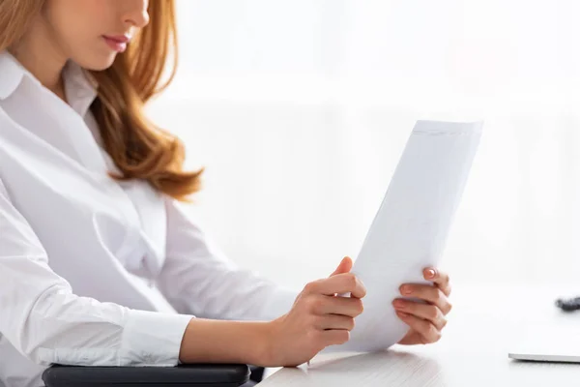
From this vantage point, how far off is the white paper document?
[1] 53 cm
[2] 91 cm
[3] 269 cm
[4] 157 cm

[4]

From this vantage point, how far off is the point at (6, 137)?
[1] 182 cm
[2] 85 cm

[1]

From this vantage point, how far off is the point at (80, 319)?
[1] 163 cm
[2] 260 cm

[1]

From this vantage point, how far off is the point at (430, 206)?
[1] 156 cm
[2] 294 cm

[1]

